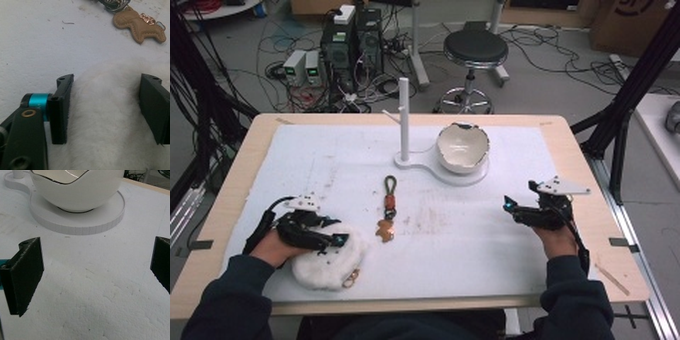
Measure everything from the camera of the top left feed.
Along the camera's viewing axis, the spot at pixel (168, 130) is 0.072 meters out.
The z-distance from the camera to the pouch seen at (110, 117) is 0.094 meters.
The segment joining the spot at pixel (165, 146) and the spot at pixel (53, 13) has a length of 0.145 meters.
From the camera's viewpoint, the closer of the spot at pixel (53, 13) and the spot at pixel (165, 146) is the spot at pixel (165, 146).
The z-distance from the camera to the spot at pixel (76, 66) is 0.125 meters.
